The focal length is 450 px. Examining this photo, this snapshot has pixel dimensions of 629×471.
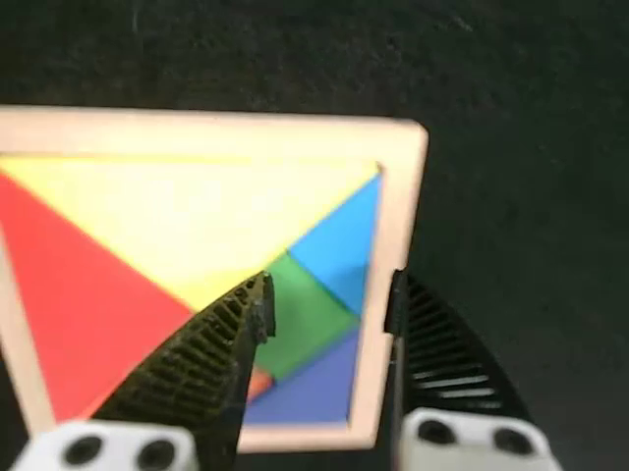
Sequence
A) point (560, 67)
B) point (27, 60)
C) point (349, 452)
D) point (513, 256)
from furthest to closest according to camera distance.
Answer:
point (349, 452), point (513, 256), point (560, 67), point (27, 60)

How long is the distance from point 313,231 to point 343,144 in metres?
0.028

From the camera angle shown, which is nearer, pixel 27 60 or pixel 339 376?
pixel 27 60

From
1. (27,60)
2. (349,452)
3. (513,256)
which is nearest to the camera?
(27,60)

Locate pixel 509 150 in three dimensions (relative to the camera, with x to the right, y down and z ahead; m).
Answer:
(0.062, -0.024, 0.139)

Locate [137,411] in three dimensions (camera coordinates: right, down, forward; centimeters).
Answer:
(-3.2, 3.5, 8.5)

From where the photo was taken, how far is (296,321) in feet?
0.494

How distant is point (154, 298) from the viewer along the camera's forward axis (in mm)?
139

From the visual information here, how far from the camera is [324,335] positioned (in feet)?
0.509

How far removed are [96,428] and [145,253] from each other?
0.205 ft

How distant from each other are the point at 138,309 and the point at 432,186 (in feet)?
0.328

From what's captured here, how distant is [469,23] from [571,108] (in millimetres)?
44

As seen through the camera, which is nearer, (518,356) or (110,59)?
(110,59)

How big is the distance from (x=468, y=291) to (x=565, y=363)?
0.205 ft

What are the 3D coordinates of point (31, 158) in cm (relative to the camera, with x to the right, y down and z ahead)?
(-7.2, -1.8, 11.7)

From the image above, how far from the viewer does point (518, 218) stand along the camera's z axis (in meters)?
0.150

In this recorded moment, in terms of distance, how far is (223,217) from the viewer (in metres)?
0.130

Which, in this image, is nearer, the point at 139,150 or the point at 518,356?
the point at 139,150

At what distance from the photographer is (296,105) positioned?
4.80 inches

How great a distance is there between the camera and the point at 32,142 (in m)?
0.115

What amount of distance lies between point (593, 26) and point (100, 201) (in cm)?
14.8

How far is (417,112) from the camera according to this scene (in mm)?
128

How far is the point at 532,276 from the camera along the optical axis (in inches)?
6.39
